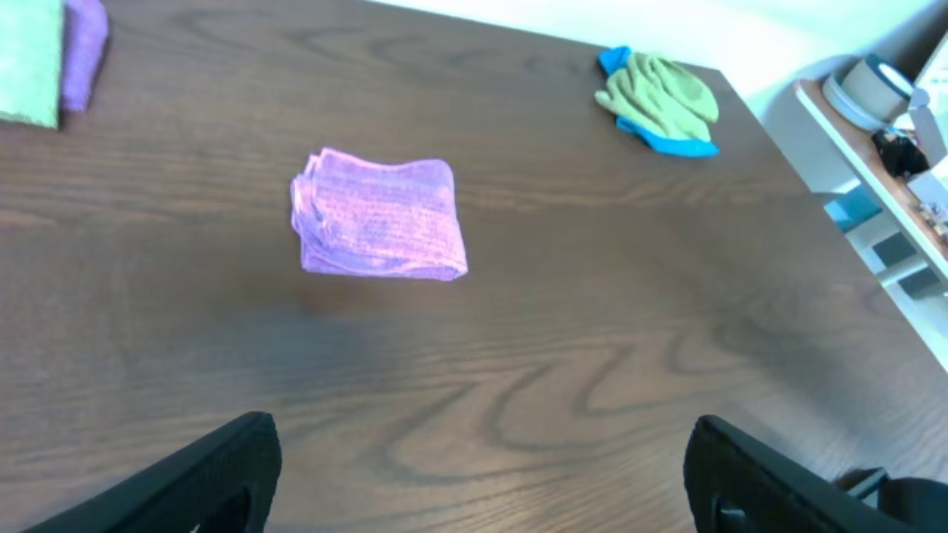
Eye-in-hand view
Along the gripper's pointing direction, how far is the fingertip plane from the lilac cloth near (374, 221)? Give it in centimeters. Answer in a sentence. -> The lilac cloth near (374, 221) is 31.0 centimetres ahead.
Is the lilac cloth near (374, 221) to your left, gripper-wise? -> Yes.
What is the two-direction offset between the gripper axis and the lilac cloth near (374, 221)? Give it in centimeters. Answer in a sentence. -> You'd move 8.7 centimetres left and 7.1 centimetres down.
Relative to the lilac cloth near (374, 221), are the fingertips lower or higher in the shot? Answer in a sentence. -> In the shot, the fingertips appear lower than the lilac cloth near (374, 221).
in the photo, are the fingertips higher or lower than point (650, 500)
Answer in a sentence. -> In the photo, the fingertips appear higher than point (650, 500).
